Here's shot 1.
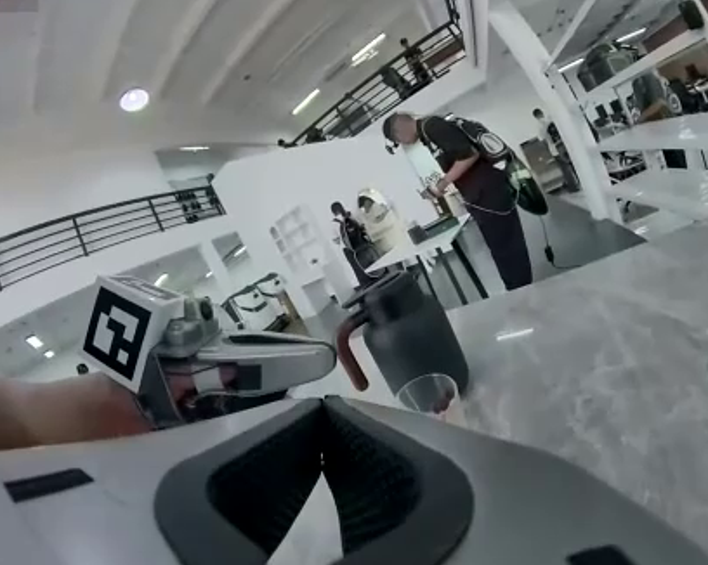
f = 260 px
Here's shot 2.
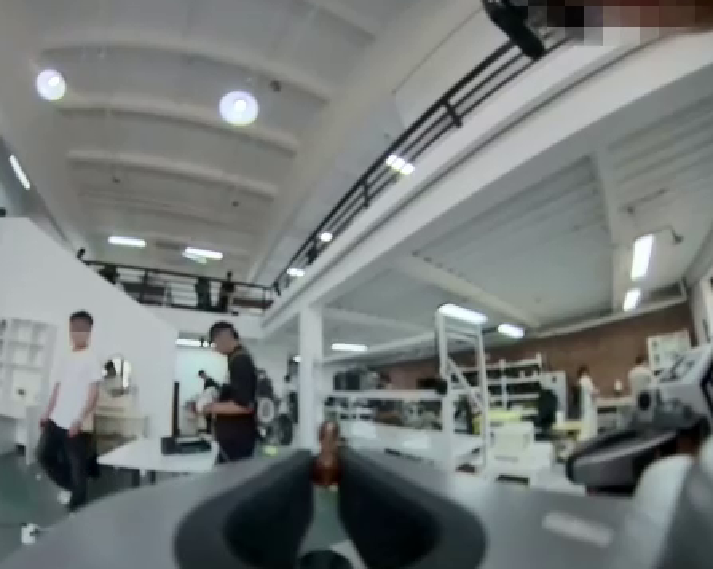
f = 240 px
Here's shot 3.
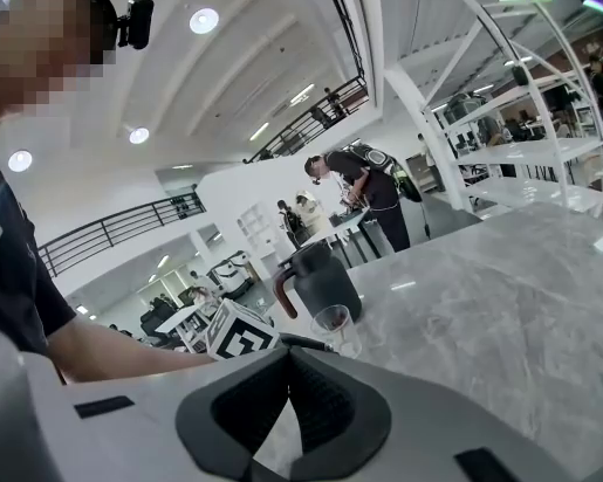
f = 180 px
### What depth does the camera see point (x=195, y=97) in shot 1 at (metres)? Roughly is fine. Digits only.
4.9

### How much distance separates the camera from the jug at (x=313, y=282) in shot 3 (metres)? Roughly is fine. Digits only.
0.4

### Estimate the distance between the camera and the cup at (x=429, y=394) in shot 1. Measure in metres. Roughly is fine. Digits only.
0.3

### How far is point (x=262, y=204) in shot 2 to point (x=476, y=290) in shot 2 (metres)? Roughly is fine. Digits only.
5.5

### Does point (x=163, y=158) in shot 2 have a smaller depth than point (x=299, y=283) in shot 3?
No

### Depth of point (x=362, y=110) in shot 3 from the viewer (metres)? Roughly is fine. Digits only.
4.1

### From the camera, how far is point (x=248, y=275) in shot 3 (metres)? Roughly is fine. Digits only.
4.9

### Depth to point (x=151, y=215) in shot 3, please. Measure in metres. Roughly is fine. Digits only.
4.0

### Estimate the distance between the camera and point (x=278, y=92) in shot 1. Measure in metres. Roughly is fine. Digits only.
6.3

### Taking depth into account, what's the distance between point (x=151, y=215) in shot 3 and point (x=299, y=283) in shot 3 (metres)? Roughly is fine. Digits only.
5.5

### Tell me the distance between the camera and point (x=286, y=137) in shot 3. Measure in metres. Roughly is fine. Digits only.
5.3

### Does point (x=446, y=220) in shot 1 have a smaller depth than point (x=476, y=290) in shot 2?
Yes

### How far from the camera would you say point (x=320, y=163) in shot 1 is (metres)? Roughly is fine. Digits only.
4.0

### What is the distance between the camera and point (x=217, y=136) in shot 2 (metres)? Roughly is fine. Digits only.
4.3

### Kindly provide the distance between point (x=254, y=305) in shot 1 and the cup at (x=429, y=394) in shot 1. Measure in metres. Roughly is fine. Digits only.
4.8

